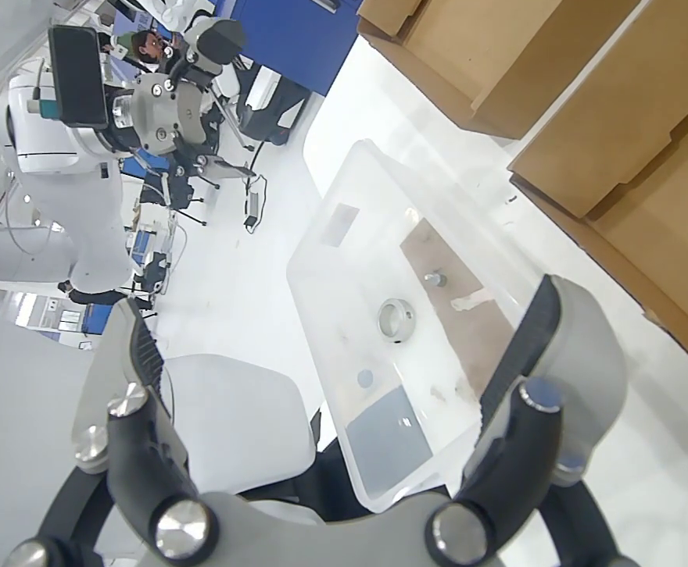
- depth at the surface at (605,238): 27.7 centimetres
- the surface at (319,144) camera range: 67.3 centimetres
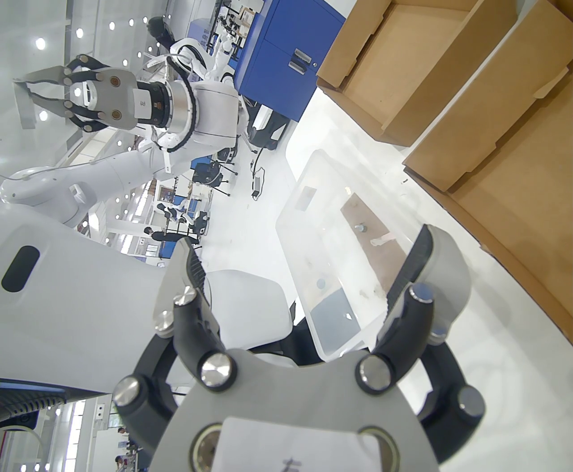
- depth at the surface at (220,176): 386.8 centimetres
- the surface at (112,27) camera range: 397.8 centimetres
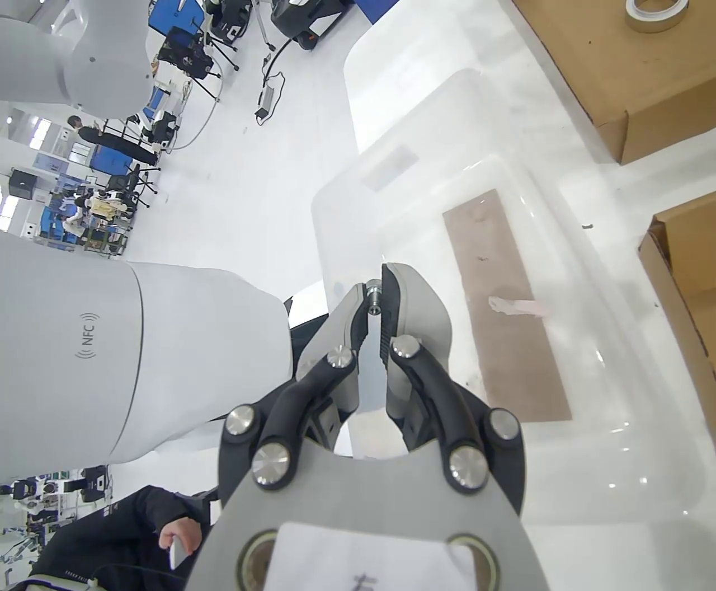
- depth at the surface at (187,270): 30.5 centimetres
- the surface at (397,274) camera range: 10.9 centimetres
